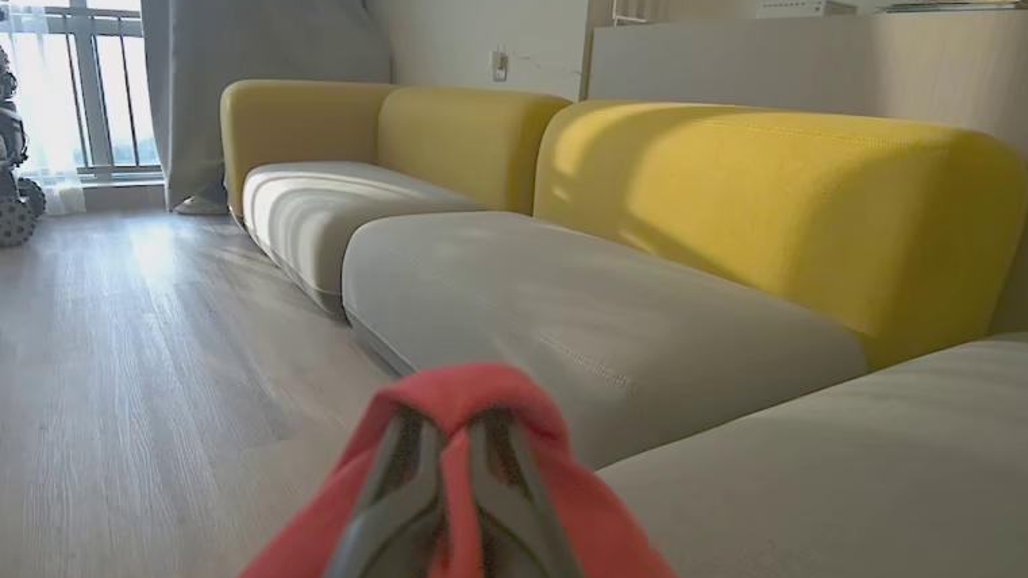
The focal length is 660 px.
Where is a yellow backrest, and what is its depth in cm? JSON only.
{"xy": [857, 212], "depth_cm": 113.4}
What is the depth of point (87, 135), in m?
3.330
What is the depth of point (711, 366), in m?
0.934
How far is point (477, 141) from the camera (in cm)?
217.3
